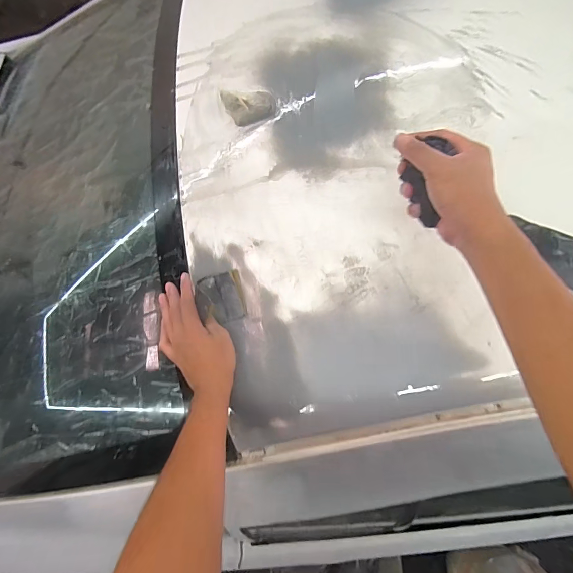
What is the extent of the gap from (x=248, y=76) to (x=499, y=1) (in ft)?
1.297

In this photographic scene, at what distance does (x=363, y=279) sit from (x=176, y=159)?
37.2 cm

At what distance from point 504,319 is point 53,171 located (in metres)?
0.802

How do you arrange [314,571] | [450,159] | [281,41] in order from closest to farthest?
[450,159]
[281,41]
[314,571]

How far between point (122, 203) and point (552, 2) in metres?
0.734

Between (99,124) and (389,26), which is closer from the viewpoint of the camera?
(389,26)

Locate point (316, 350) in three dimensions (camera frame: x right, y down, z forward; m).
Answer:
(0.040, 0.084, 0.479)

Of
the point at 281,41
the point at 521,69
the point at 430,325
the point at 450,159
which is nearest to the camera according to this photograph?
the point at 450,159

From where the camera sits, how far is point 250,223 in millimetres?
530

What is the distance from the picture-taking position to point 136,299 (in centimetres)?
58.0

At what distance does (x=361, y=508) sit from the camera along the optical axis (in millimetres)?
500

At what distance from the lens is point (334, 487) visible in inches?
19.23

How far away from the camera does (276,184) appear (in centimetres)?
53.0

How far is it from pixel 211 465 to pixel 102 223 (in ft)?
1.551

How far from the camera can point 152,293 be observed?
0.565 metres

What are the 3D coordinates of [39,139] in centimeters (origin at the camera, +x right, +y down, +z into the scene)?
(-52.0, -31.0, 76.0)

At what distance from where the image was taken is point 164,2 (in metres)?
0.715

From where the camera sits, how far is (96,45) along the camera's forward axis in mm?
770

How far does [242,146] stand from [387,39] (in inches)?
10.60

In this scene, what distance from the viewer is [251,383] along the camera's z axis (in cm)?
49.4

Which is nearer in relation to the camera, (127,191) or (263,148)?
(263,148)

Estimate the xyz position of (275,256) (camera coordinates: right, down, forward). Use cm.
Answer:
(-1.5, -4.3, 51.0)

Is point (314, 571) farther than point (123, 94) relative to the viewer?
Yes
